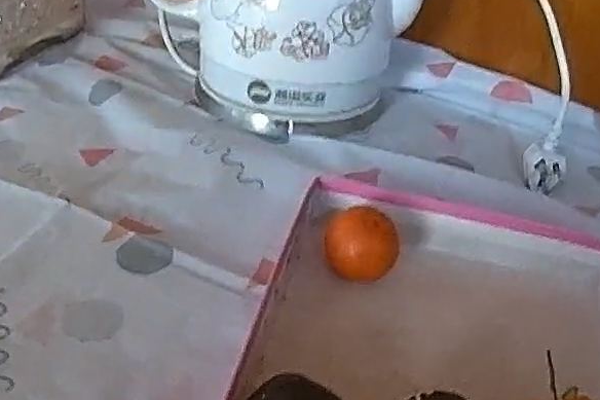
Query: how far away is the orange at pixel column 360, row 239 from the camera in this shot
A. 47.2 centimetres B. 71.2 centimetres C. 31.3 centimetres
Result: C. 31.3 centimetres
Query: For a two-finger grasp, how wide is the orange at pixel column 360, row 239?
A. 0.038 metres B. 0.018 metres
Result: A. 0.038 metres
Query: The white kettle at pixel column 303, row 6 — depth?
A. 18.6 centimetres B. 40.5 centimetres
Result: B. 40.5 centimetres
